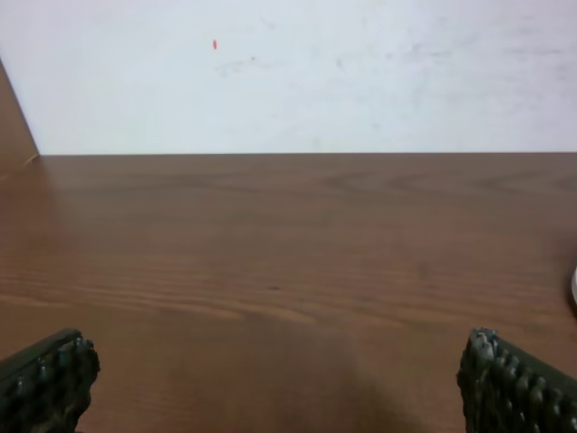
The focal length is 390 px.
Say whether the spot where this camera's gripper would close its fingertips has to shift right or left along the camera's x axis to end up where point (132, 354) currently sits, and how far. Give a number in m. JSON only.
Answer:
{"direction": "left", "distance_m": 0.114}

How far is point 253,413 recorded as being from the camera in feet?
0.807

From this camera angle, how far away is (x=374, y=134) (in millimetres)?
588

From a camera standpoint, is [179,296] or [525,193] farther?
[525,193]

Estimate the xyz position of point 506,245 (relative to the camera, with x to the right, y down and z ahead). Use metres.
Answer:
(0.211, 0.029, 0.380)

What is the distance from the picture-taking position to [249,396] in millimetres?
257

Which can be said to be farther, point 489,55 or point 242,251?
point 489,55

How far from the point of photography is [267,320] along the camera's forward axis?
312 millimetres

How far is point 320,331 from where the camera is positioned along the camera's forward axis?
0.301 metres

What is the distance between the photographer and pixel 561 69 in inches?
20.29

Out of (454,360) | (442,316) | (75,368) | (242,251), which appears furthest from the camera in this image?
(242,251)

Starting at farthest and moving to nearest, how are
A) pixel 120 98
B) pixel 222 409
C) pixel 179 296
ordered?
1. pixel 120 98
2. pixel 179 296
3. pixel 222 409

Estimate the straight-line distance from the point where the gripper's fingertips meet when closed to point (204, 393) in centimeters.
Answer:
19.2

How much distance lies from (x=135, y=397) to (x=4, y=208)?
383 mm

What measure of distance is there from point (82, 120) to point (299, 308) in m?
0.519

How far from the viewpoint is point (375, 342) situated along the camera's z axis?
29.0 cm

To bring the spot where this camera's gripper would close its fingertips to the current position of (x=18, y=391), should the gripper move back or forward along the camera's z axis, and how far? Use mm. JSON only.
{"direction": "back", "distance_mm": 24}

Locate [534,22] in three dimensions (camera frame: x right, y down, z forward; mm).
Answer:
(308, -243, 490)

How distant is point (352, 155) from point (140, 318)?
38.1 cm

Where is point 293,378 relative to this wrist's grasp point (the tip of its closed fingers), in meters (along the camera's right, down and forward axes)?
(0.006, 0.077, 0.172)

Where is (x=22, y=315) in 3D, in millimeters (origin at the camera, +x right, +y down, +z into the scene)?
(-229, 85, 328)

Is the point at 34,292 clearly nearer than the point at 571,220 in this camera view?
Yes

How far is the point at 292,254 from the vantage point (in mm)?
385

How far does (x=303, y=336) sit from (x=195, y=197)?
0.262 meters

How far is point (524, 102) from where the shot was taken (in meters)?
0.542

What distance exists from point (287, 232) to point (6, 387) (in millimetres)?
353

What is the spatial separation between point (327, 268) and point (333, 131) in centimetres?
29.0
